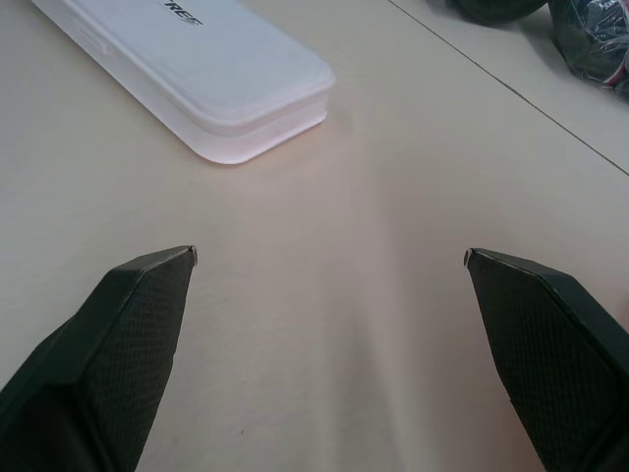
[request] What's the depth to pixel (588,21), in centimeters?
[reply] around 33.5 centimeters
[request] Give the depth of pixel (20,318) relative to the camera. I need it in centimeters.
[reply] around 12.3 centimeters
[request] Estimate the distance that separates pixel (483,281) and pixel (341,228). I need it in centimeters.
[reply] around 9.4 centimeters
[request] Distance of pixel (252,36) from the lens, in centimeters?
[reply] around 20.2 centimeters
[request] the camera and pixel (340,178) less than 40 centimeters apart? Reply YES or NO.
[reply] YES
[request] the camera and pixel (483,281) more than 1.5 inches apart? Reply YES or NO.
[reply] YES
